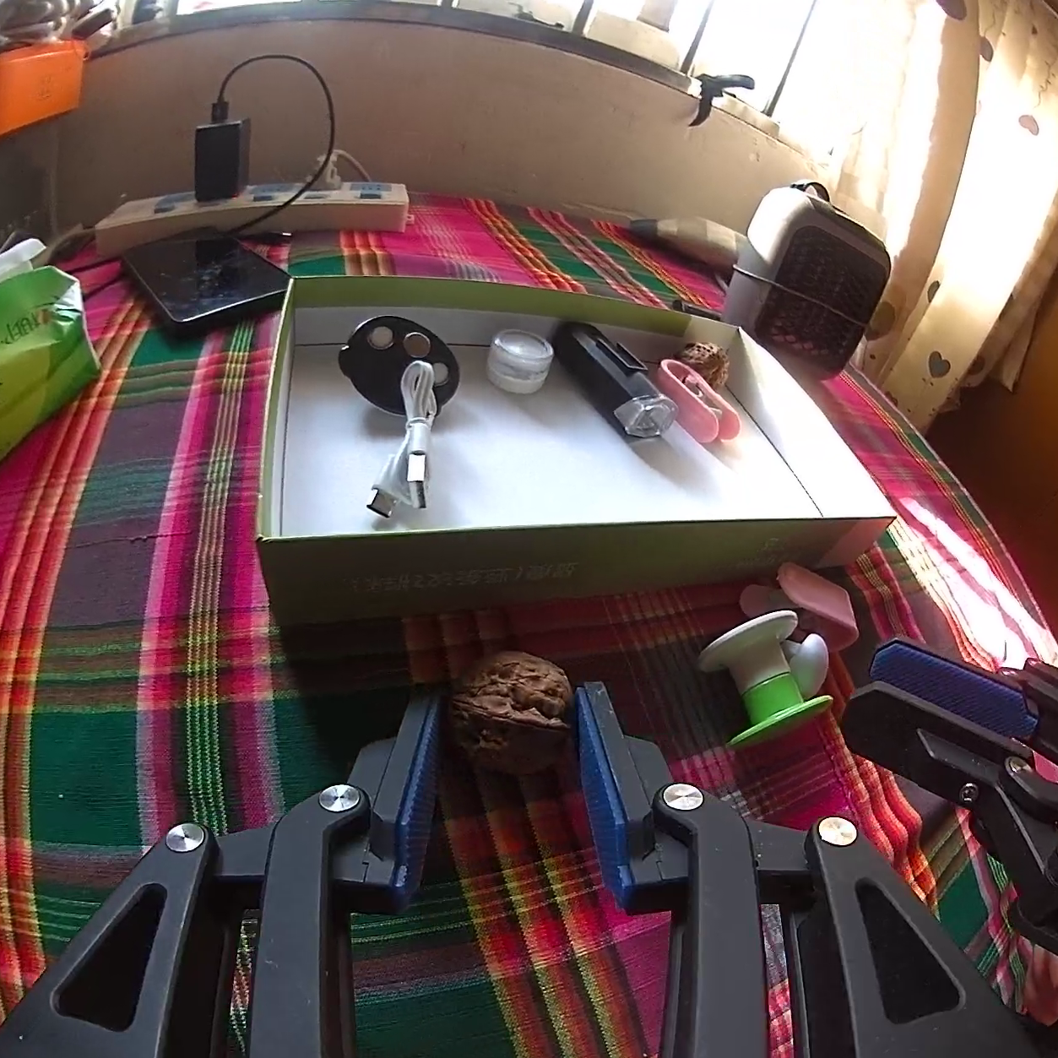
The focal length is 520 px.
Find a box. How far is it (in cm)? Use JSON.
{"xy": [556, 566], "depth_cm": 13.8}
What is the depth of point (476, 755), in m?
0.113
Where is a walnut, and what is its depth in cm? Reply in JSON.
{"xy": [514, 723], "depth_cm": 11.0}
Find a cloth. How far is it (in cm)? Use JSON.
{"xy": [84, 666], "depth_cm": 10.8}
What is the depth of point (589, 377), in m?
0.221
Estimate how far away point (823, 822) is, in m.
0.066
